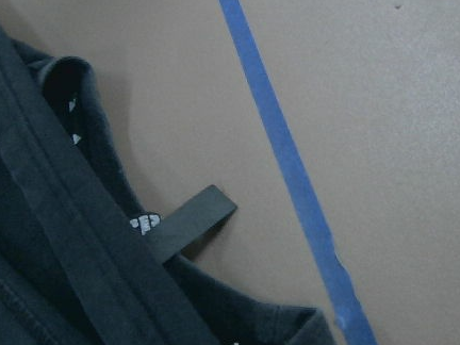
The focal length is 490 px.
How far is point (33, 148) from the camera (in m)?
0.232
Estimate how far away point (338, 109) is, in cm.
21.8
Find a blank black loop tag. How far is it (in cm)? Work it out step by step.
Position in the image: (193, 224)
Endpoints: (153, 248), (227, 196)
Apparent size = sqrt((227 - 153)^2 + (248 - 196)^2) = 90 px
Actual size ≈ 3.7 cm
Depth = focal length * actual size / apparent size = 490 * 3.7 / 90 = 20.1 cm
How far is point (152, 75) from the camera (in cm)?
25.5
